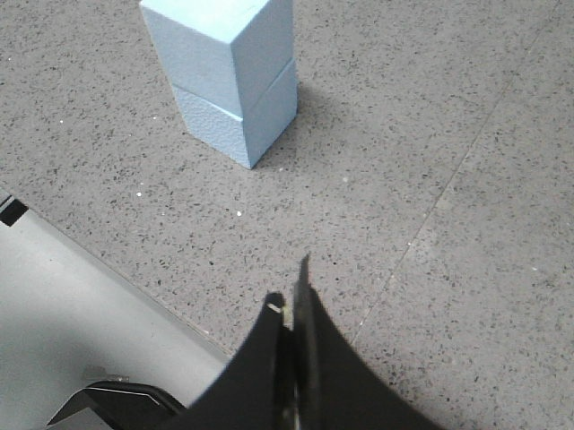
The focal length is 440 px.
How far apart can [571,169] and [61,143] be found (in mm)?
373

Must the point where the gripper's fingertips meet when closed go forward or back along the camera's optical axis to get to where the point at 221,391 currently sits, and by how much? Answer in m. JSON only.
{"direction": "back", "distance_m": 0.045}

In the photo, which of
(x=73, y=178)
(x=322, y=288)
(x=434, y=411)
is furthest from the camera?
(x=73, y=178)

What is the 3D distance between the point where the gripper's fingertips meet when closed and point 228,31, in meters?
0.160

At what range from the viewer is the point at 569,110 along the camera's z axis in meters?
0.339

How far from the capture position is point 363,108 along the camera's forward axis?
0.345 metres

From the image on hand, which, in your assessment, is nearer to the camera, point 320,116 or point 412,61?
point 320,116

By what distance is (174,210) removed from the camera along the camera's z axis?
30.9 centimetres

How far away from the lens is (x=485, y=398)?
25.1 centimetres

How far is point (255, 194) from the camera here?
313 mm

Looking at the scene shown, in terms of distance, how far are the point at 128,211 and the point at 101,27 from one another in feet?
0.612

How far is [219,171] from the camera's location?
32.2 cm

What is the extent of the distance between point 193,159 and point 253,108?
7.6 centimetres

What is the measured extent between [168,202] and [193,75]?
0.310 feet

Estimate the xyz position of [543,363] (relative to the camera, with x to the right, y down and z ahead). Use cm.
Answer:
(15.1, 9.2, 25.9)

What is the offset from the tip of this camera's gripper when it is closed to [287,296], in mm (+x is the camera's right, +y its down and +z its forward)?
(-1, 26, 163)

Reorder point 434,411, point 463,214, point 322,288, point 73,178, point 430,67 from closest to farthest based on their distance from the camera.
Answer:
point 434,411 < point 322,288 < point 463,214 < point 73,178 < point 430,67

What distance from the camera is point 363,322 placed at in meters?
0.272

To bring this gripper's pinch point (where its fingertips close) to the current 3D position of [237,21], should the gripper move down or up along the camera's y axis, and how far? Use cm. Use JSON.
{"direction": "up", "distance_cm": 12.4}

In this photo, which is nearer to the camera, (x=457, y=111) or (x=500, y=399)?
(x=500, y=399)

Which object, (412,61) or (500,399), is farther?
(412,61)

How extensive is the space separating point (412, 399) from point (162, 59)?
24.5 centimetres

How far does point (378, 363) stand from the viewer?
0.261 metres

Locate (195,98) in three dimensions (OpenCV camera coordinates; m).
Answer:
(-0.056, -0.067, 0.282)

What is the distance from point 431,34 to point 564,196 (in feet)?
0.558

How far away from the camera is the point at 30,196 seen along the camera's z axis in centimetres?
31.7

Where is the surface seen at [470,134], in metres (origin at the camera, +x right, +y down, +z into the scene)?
(0.139, -0.052, 0.331)
